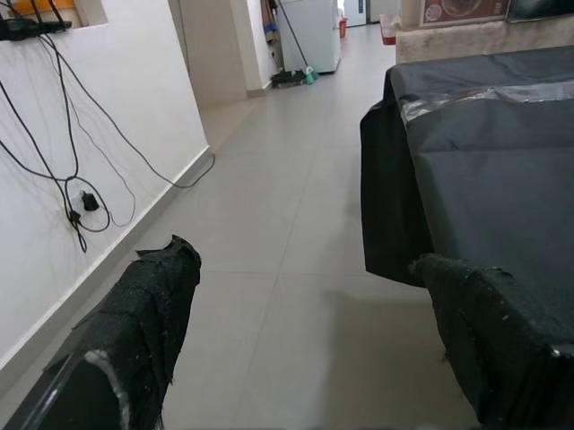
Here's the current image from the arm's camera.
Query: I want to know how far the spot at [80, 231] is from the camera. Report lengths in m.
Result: 1.232 meters
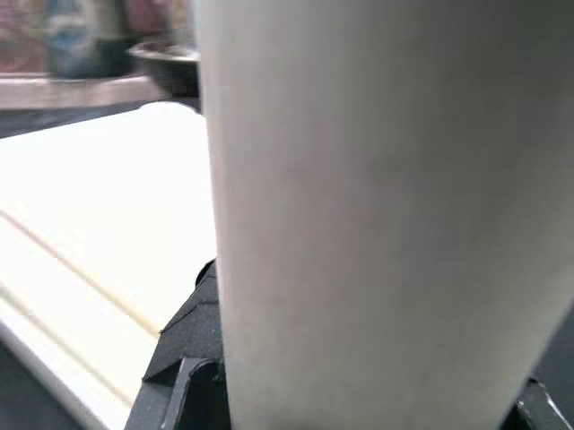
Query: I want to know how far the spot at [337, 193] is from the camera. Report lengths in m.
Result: 0.066 meters
